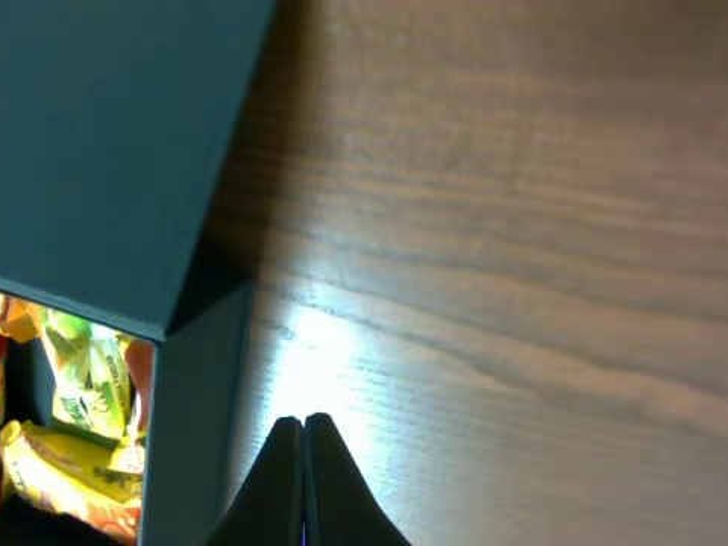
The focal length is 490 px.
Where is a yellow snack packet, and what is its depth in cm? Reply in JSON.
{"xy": [59, 476], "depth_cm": 25.7}
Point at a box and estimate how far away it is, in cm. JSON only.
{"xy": [25, 123], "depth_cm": 17.6}
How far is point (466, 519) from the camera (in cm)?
23.4
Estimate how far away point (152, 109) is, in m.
0.168
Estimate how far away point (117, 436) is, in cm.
25.0
